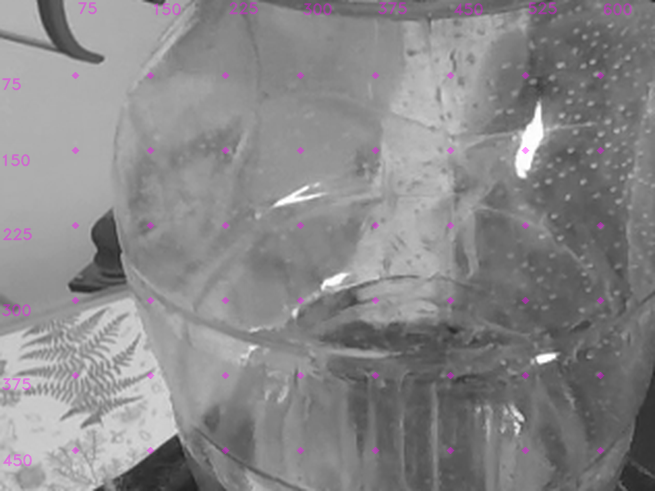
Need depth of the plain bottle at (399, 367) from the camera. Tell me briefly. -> 7.3 centimeters from the camera.
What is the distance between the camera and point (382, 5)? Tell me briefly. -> Roughly 7.4 centimeters from the viewpoint.
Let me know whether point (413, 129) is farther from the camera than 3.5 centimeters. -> Yep
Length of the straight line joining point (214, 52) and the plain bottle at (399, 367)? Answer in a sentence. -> My estimate is 3.6 centimeters.
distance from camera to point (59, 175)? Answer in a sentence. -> The depth is 70.9 centimeters.
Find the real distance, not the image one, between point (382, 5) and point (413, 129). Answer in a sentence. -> It comes to 1.1 centimeters.
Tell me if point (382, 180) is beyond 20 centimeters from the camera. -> Nope
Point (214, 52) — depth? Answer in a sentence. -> I'd estimate 8.3 centimeters.
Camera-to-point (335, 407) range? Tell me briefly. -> 7.5 centimeters, roughly.
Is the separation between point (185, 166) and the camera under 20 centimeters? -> Yep
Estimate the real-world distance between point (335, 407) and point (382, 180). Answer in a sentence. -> The distance is about 2.1 centimeters.
